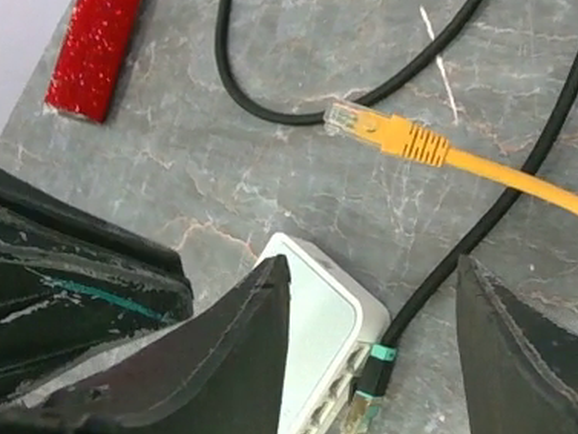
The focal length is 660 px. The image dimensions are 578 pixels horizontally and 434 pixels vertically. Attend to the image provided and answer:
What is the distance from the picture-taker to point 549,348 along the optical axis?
8.8 centimetres

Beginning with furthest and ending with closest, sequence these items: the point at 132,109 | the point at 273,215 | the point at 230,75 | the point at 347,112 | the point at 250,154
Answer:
1. the point at 132,109
2. the point at 230,75
3. the point at 250,154
4. the point at 273,215
5. the point at 347,112

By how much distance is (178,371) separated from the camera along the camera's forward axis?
8.6 centimetres

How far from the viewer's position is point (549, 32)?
0.884 ft

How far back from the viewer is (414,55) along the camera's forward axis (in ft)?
1.034

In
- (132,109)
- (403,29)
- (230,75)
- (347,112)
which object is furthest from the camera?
(132,109)

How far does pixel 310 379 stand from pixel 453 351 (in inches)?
2.41

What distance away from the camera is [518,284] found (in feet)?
0.833

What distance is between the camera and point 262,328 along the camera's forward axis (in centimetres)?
10.8

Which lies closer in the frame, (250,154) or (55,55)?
(250,154)

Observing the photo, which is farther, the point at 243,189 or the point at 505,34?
the point at 243,189

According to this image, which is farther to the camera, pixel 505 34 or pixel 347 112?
pixel 505 34

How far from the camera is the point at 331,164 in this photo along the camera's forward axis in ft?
1.096

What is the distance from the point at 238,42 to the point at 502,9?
0.573ft

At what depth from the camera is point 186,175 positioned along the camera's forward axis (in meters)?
0.409

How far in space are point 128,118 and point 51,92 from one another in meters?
0.053

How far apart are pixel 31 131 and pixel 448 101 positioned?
37.8 cm

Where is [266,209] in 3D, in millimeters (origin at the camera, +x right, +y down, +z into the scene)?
(-11, -4, 357)

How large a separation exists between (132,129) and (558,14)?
11.47 inches

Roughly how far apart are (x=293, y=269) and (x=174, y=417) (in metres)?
0.238

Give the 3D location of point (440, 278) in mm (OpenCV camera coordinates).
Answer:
(65, 26, 275)

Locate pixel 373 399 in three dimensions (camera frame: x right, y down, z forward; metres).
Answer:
(0.037, 0.077, 0.281)

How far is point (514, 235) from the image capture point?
0.260 metres
